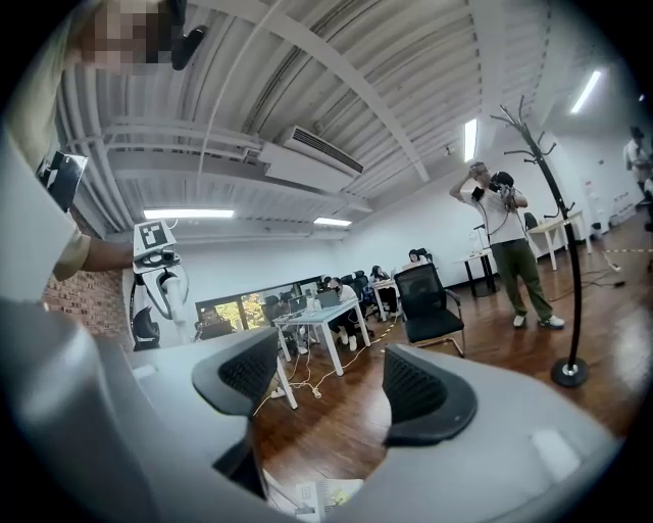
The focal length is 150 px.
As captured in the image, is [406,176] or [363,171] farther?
[406,176]

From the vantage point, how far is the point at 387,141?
2.06 m

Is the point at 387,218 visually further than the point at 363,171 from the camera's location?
Yes

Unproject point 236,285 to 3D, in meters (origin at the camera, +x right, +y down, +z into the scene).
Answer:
(-1.928, 0.619, 2.945)

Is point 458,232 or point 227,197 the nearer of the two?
point 227,197

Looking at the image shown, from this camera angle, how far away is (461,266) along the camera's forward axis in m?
2.80

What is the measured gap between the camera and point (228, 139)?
3.672 feet

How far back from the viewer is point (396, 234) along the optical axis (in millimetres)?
3840

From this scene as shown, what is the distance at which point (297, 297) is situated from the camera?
2448 millimetres

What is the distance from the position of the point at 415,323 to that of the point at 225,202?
327.3 centimetres

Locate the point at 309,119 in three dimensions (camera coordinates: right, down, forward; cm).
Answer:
(-21.4, -159.5, 144.9)

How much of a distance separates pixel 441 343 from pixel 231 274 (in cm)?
371.0

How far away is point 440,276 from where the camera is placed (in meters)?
3.14

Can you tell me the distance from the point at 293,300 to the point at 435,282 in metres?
1.98

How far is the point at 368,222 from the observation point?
14.371 ft

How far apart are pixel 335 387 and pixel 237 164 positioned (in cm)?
285.8

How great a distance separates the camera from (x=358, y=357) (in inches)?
72.45
